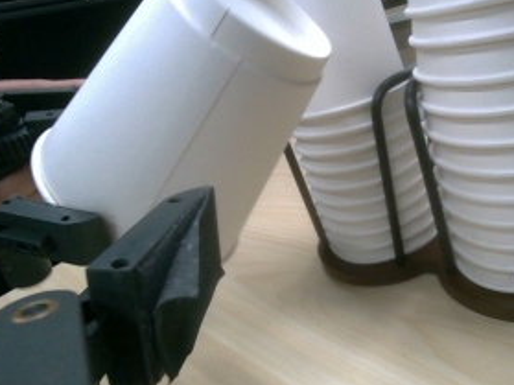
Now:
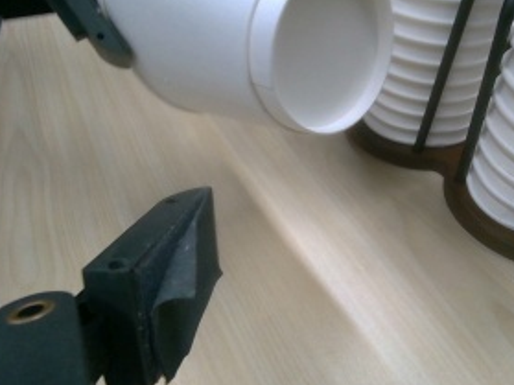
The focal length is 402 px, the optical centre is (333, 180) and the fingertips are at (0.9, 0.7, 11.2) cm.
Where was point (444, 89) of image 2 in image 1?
[396, 197]
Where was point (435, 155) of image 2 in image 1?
[419, 258]
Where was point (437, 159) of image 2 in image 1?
[422, 261]
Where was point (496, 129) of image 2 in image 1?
[457, 210]
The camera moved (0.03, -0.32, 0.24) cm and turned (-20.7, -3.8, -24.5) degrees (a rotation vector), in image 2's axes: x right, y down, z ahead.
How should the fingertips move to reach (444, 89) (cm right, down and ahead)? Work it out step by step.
Same point in image 1: (396, 197)
Lens distortion: small
With the camera's turn undone = (396, 197) rotated by (20.7, 3.8, 24.5) degrees = (445, 84)
Parallax in y = 84 - 89 = -5 px, too small to triangulate
Estimated depth: about 23.9 cm
Right of the camera = (x - centre x) * depth / focal length = (444 - 333) * 23.9 / 402 = 6.6 cm
Down from the camera = (y - centre y) * depth / focal length = (89 - 180) * 23.9 / 402 = -5.4 cm
Offset = (right, down, depth) - fingertips = (6.6, -5.4, 23.9) - (0.9, 0.7, 11.2) = (5.7, -6.1, 12.7) cm
Between the fingers? no
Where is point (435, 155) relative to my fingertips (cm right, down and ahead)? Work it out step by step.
Same point in image 1: (419, 258)
Lens distortion: small
With the camera's turn undone = (419, 258) rotated by (20.7, 3.8, 24.5) degrees = (435, 150)
Parallax in y = 150 - 155 = -5 px, too small to triangulate
Estimated depth: about 26.6 cm
Right of the camera = (x - centre x) * depth / focal length = (435 - 333) * 26.6 / 402 = 6.7 cm
Down from the camera = (y - centre y) * depth / focal length = (155 - 180) * 26.6 / 402 = -1.7 cm
Offset = (right, down, depth) - fingertips = (6.7, -1.7, 26.6) - (0.9, 0.7, 11.2) = (5.8, -2.4, 15.4) cm
Between the fingers? no
